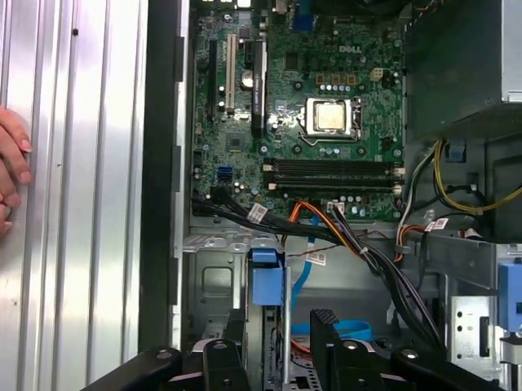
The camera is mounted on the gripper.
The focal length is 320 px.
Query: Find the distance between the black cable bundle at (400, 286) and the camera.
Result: 292mm
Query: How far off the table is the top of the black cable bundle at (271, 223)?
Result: 88mm
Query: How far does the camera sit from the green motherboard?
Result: 381mm
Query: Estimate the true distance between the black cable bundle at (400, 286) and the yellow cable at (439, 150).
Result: 174mm
